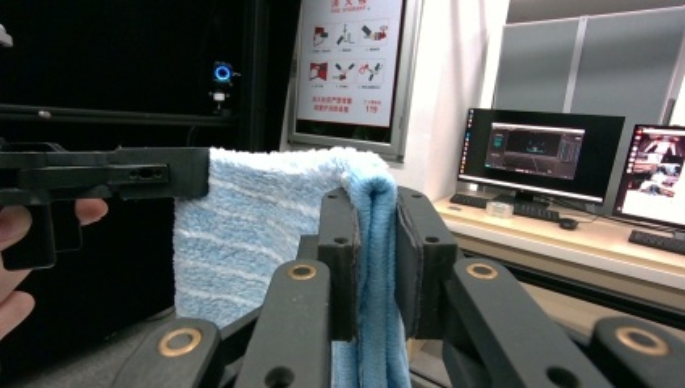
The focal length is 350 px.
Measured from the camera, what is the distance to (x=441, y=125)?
4.778ft

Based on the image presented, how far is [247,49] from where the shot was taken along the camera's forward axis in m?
1.436

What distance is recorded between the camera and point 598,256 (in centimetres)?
109.5

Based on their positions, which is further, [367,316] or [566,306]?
[566,306]

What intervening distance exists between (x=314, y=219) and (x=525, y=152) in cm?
165.6

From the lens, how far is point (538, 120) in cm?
151.4

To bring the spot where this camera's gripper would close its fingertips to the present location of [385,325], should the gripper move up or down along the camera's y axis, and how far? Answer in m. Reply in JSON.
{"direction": "down", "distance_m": 0.027}

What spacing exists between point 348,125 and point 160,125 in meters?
0.759

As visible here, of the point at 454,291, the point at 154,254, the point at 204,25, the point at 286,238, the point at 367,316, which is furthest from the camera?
the point at 154,254

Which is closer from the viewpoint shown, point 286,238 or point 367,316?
point 367,316

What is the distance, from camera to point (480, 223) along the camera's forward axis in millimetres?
1318

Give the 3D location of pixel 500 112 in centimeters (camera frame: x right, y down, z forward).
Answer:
(72.6, -37.3, 160.6)

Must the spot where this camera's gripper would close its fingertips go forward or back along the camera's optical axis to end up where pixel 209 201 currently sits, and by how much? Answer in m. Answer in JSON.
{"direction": "forward", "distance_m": 0.060}

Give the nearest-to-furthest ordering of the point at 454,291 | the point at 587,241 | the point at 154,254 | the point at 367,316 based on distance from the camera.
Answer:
the point at 454,291, the point at 367,316, the point at 587,241, the point at 154,254

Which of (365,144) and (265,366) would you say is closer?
(265,366)

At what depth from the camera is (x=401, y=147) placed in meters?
1.441

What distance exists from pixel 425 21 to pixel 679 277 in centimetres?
115.0

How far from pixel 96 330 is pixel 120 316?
0.315ft

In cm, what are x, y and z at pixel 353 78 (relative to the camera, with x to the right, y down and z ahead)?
(4.8, -50.0, 152.4)

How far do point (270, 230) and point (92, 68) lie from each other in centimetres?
129.1

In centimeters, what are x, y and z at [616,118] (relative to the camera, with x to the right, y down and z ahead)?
(106.8, -29.1, 135.5)

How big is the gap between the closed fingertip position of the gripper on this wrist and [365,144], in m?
1.430

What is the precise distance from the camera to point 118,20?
3.758 ft

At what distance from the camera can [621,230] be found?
132.7cm

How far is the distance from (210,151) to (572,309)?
1401 millimetres

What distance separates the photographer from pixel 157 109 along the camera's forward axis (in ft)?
4.290

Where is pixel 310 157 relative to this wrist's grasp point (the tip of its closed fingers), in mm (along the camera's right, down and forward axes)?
(-21, -21, 28)
